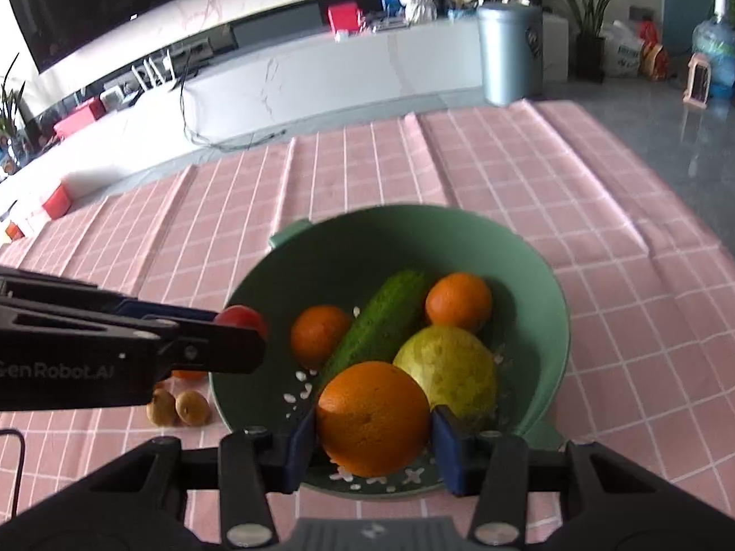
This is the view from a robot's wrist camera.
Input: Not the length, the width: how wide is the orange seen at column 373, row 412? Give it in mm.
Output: approximately 38mm
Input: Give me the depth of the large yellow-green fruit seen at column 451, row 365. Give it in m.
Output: approximately 0.217m
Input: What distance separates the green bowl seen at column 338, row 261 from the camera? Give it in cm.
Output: approximately 29.7cm
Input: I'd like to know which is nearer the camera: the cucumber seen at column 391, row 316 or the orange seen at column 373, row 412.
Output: the orange
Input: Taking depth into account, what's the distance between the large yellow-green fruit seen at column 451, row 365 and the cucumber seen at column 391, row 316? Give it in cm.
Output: approximately 6.1cm
